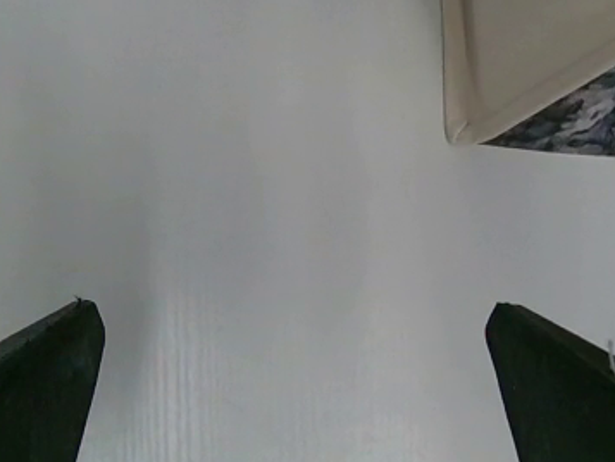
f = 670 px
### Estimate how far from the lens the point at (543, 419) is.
about 12.0 centimetres

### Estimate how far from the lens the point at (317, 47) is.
about 35.8 centimetres

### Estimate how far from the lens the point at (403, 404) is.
about 35.3 centimetres

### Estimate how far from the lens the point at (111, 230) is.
about 30.1 centimetres

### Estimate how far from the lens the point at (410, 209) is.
about 37.0 centimetres

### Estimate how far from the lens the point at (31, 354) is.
about 11.1 centimetres

